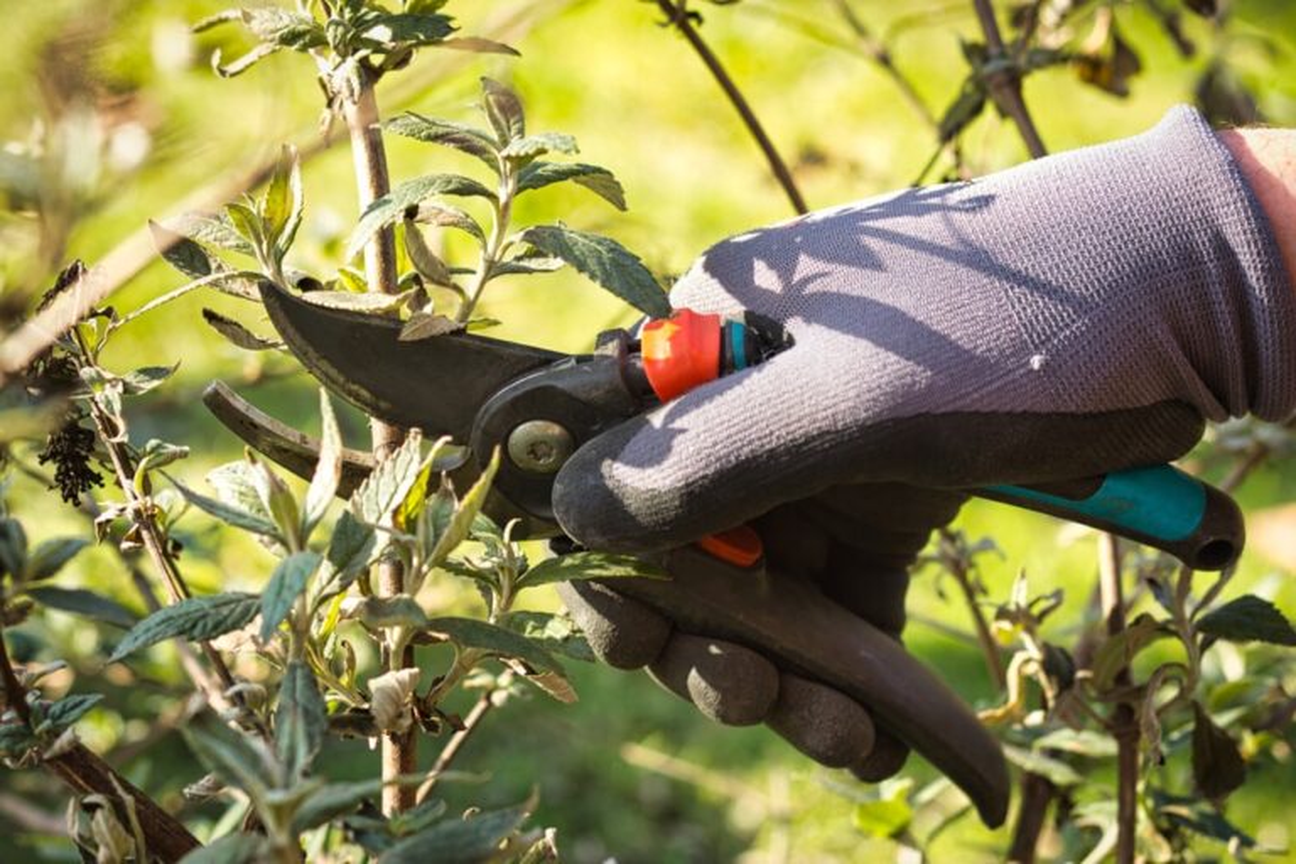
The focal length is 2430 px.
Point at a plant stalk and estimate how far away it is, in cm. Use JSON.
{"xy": [378, 431], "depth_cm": 51.4}
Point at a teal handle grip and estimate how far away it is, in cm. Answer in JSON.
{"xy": [1143, 510], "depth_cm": 52.2}
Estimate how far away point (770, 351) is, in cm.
50.7
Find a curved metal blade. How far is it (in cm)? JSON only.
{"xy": [399, 367], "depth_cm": 49.6}
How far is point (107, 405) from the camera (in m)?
0.478
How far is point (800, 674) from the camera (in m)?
0.561
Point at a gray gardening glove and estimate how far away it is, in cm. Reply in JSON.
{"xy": [949, 367], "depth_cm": 49.3}
